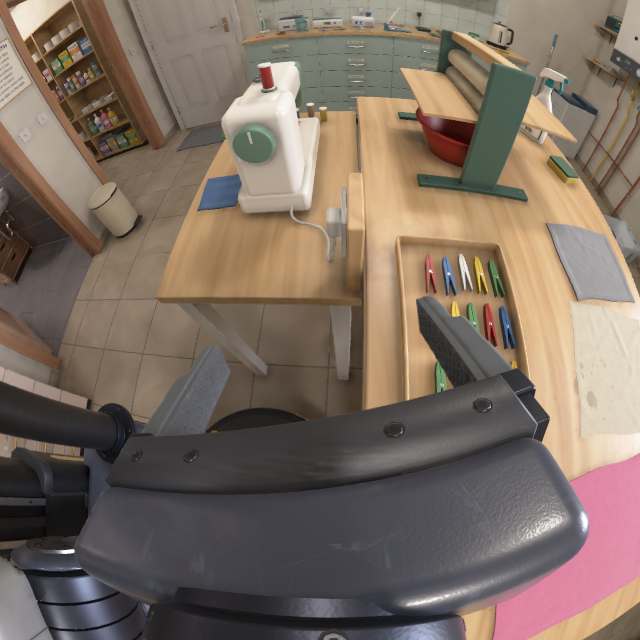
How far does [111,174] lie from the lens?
2227mm

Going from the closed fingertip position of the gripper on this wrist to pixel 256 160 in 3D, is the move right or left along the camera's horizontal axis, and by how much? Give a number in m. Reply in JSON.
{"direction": "left", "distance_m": 0.113}

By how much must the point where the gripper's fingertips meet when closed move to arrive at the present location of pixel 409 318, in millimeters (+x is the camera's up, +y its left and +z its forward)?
(12, -138, 271)

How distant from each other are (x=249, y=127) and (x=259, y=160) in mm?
69

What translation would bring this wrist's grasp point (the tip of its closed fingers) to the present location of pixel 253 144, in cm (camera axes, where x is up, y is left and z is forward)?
(31.3, 11.3, 27.3)

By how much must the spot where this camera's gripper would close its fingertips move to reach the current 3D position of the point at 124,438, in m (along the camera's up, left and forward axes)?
(-0.152, 0.265, 0.154)

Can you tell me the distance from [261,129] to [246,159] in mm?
69

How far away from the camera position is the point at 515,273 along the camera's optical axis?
1.475ft

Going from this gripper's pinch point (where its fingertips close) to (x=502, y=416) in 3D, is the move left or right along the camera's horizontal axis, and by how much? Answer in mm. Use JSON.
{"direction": "right", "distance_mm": 40}

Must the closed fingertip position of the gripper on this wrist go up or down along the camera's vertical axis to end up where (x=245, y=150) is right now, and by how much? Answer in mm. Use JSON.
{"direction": "up", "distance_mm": 309}

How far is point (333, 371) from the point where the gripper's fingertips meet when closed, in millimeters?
1106

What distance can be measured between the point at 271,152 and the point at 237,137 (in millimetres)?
67

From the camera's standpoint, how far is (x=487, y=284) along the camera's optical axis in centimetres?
43.9

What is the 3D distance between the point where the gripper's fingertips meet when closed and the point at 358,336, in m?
1.16

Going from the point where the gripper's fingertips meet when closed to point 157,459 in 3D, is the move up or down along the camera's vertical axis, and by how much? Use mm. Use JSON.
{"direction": "down", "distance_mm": 28}

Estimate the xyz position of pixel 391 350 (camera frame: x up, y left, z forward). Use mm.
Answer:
(-45, -105, 414)

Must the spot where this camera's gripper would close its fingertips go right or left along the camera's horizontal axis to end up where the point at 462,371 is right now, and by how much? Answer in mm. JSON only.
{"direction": "right", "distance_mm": 52}

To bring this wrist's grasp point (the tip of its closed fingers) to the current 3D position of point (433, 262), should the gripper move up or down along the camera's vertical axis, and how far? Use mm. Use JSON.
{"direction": "up", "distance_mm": 108}

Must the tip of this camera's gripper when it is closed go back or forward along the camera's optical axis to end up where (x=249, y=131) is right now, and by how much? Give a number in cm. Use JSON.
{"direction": "forward", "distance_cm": 24.8}

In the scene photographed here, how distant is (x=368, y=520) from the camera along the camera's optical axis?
0.04 meters
